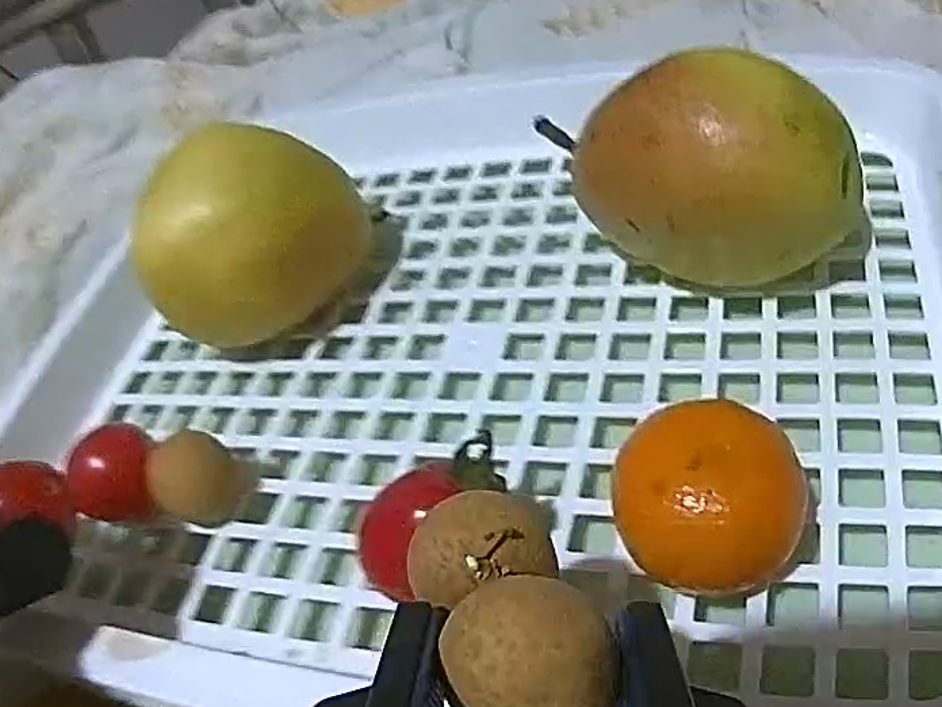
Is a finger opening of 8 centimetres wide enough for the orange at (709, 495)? Yes.
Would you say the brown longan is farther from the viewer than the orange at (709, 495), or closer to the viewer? closer
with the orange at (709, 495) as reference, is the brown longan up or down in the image down
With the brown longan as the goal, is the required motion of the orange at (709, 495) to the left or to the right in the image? left
